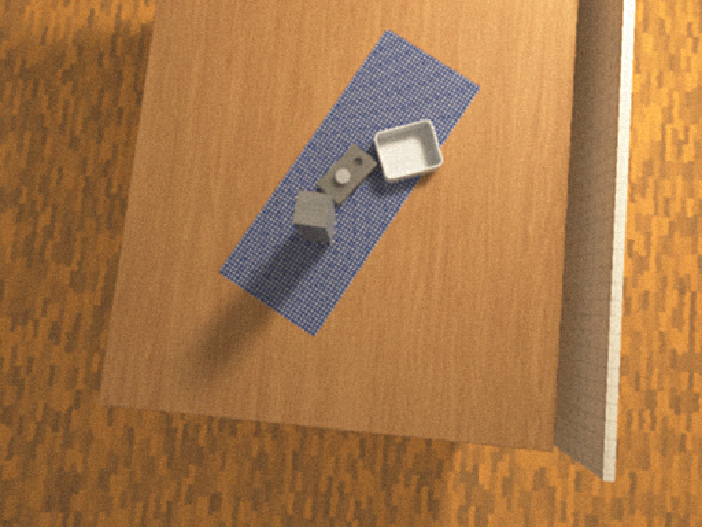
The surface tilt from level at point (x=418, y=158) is 0°.
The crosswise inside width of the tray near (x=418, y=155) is 9.7 centimeters.
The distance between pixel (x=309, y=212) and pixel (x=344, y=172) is 21.1 centimeters.
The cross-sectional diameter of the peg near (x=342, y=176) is 3.0 centimeters.
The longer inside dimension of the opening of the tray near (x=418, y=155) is 11.8 centimeters.
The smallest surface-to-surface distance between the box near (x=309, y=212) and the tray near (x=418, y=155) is 13.1 centimeters.
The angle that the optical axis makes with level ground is 85°.
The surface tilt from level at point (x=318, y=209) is 0°.
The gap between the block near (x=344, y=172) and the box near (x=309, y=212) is 2.4 centimeters.
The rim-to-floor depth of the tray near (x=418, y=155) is 2.8 centimeters.
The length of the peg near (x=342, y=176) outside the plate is 0.9 centimeters.
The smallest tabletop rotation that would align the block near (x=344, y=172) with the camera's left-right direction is 47°.
